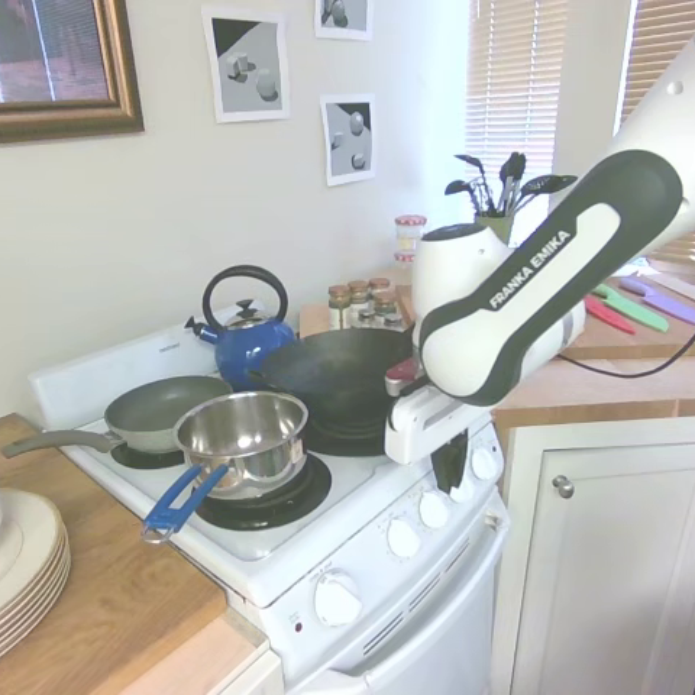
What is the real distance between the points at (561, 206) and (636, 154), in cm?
5.4
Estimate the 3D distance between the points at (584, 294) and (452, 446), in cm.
33.2
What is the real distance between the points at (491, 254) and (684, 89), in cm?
21.7
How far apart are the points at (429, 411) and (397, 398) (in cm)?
4.5
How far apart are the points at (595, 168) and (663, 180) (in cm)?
4.4
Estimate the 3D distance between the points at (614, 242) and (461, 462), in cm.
40.9
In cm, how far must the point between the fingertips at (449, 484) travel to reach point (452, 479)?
2.3
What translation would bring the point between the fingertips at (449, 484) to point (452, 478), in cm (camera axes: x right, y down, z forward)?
-0.2, -1.3, -2.2
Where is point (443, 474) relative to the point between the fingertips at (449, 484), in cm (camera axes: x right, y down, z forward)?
-1.2, -1.7, -1.8
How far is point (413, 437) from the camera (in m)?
0.634
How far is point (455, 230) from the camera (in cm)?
58.1
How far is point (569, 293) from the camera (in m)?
0.416
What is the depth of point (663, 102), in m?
0.371
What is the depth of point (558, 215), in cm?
40.8
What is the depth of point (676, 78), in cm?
36.8
